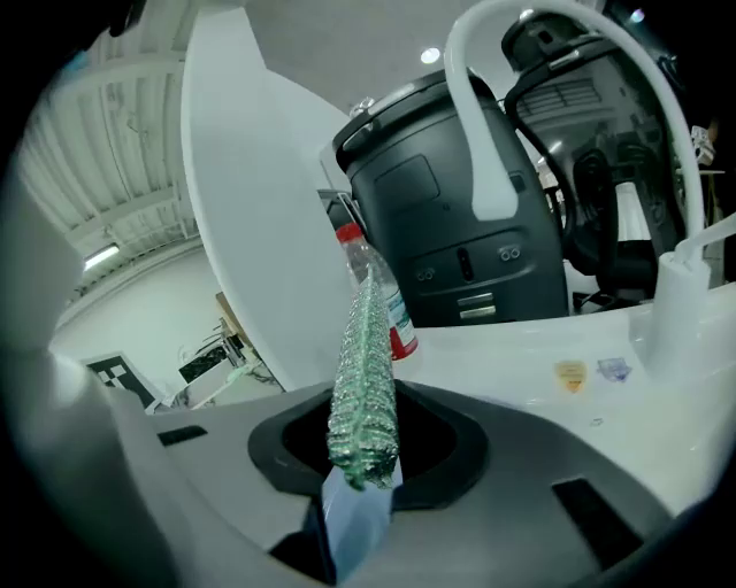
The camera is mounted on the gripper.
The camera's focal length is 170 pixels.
From the camera, how far is the spot at column 221, row 234 (m)? Leave out the unit.

0.211

How distant is the spot at column 221, row 234 from the spot at column 291, row 253 (m)? Leave out the unit.

0.123

Which has the larger distance to the camera, the spot at column 328, row 185 or the spot at column 291, row 253?

spot at column 328, row 185

Depth to the spot at column 261, row 264, please. Report lengths in m. Leave out the unit.

0.257

How far off is the spot at column 328, row 185 from the spot at column 475, row 327 (m)? Leave out the unit.

1.946

Checking: how far is the spot at column 475, row 327 from my camera right now (m)? Leave out the unit.

0.239

